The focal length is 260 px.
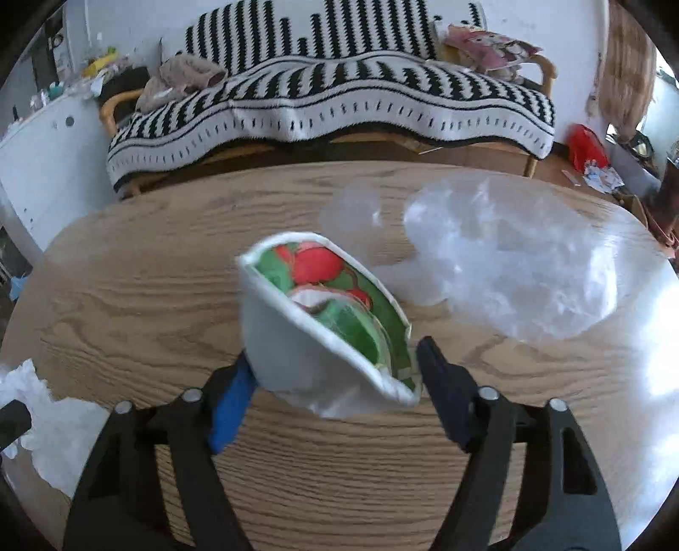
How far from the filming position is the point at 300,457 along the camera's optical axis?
10.2cm

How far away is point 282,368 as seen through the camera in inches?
3.35

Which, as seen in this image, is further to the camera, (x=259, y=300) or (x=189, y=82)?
(x=189, y=82)

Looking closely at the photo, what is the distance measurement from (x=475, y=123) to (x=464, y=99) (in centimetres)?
8.1

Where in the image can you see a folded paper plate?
[323, 322]

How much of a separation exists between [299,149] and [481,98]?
55.2 cm

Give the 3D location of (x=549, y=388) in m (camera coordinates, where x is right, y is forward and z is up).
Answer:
(0.123, 0.105, -0.066)

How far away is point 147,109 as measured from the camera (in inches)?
25.43

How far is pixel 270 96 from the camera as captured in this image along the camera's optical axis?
0.552 meters

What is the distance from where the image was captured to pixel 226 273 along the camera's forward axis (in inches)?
6.87

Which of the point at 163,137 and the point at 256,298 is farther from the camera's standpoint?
the point at 163,137

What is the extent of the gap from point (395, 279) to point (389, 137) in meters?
0.639

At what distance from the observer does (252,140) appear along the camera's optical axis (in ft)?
2.098

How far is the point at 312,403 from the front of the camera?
90 millimetres

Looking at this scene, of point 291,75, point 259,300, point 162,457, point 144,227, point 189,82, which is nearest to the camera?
point 259,300

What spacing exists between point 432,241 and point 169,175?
0.934 m

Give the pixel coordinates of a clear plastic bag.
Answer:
(509, 271)

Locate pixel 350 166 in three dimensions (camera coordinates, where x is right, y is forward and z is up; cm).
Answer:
(1.0, 24.8, 11.3)

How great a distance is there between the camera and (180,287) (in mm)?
170
